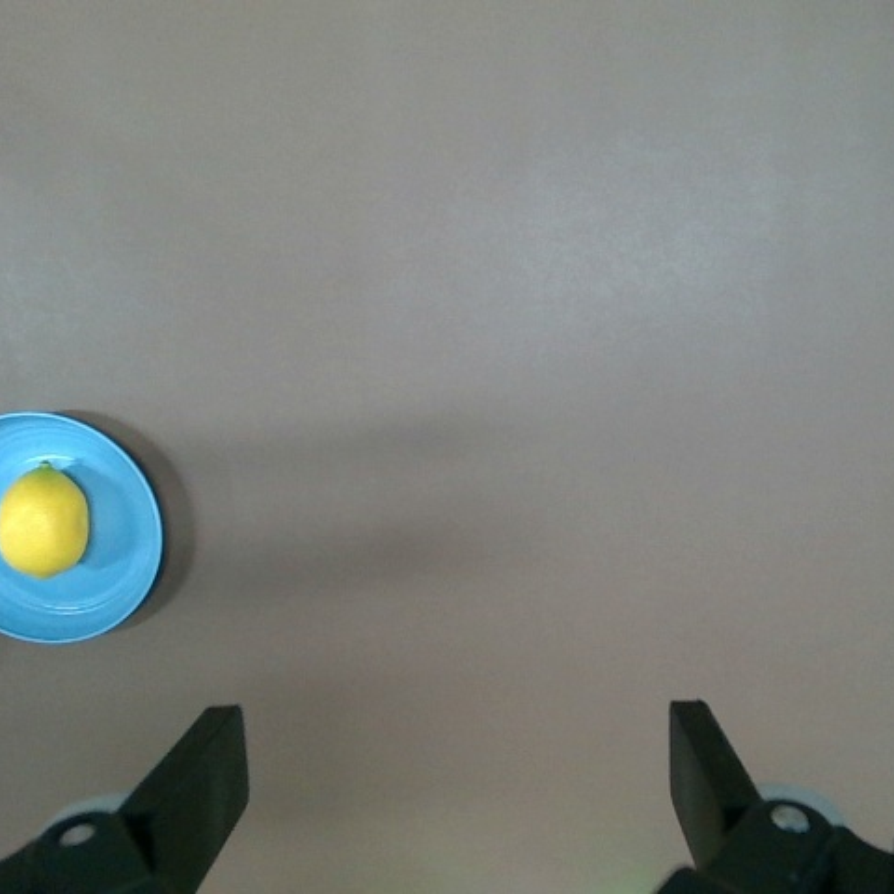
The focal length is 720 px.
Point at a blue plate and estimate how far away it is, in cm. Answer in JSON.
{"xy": [69, 606], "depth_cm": 61.4}
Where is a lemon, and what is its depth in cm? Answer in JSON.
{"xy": [41, 529], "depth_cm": 55.2}
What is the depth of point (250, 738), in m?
0.650
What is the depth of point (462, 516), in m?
0.616
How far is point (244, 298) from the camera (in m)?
0.585
